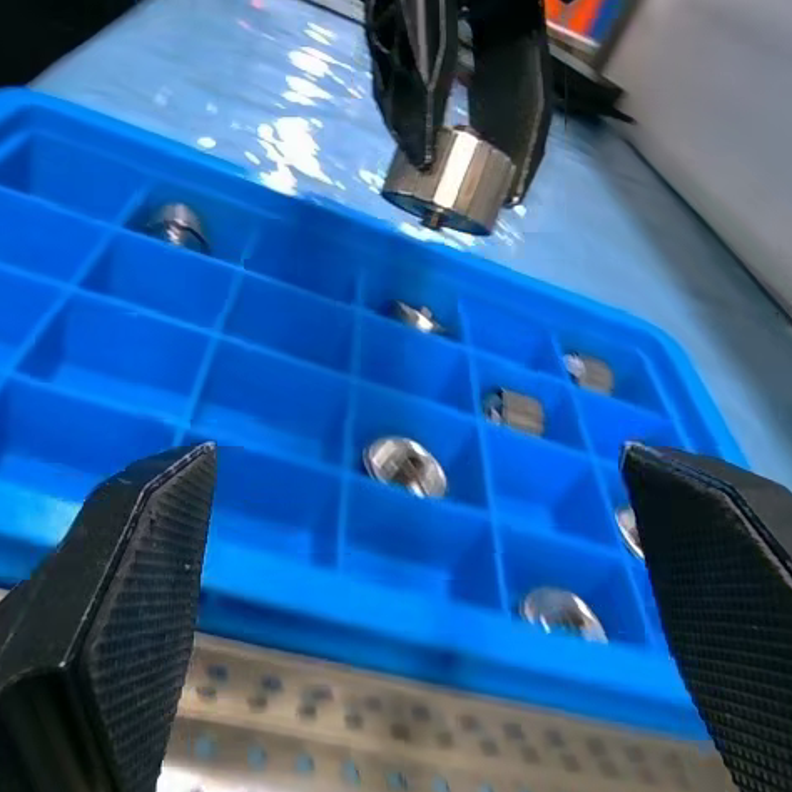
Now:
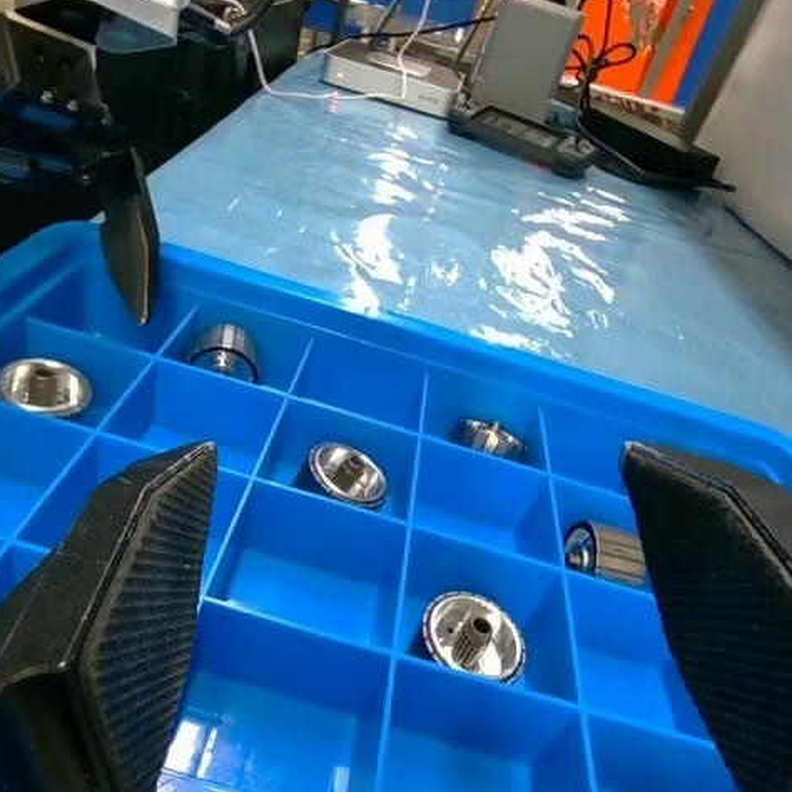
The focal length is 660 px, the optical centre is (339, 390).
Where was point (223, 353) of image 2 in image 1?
[173, 227]
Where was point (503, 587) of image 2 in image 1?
[430, 432]
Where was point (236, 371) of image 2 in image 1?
[189, 244]
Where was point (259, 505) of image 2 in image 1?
[221, 358]
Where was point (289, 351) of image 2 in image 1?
[237, 231]
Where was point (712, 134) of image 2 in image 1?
[618, 67]
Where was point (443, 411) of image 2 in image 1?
[377, 292]
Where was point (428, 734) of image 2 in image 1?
[370, 542]
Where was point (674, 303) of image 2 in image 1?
[575, 221]
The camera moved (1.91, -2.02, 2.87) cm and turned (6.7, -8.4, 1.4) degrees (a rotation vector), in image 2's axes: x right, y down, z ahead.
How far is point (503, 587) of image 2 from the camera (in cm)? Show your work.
In image 1: (430, 432)
Lens distortion: small
Without the rotation = (430, 432) rotated by (-6.7, 8.4, -1.4) degrees = (536, 510)
Shift in y = 510 − 587 = -77 px
Pixels from centre = 510 − 390 = 120 px
Depth = (focal length × move down − pixels from centre × move ahead) / shift = (660 × (-2.02) − 120 × 2.87) / (-77) = (-1333.2 − 344.4) / (-77) = -1677.6 / (-77) = 21.8 cm
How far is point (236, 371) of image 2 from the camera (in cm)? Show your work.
In image 1: (189, 244)
Lens distortion: small
Without the rotation = (189, 244) rotated by (-6.7, 8.4, -1.4) degrees = (288, 328)
Shift in x = 288 − 236 = 52 px
Pixels from centre = 288 − 339 = -51 px
Depth = (focal length × move right − pixels from centre × move ahead) / shift = (660 × 1.91 − (-51) × 2.87) / 52 = (1260.6 − (-146.37)) / 52 = 1406.97 / 52 = 27.1 cm
